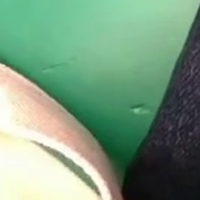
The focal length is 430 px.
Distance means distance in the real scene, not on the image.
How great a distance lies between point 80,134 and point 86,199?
0.72 inches

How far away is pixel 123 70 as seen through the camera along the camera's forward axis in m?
0.102

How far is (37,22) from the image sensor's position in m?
0.108

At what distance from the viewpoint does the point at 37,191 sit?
0.110 m

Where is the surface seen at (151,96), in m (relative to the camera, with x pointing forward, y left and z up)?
(0.101, -0.012, 0.001)

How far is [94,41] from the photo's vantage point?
10.3cm

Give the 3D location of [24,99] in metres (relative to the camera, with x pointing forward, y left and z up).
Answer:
(0.106, 0.017, 0.000)

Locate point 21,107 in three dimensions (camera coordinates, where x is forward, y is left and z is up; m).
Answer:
(0.104, 0.017, -0.002)

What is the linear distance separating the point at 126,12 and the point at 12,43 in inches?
1.25

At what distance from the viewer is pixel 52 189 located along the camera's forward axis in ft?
0.362

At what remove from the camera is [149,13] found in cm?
9.5

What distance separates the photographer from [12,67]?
11.5 centimetres

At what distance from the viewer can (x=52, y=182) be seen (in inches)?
4.37

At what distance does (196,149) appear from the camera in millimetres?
97
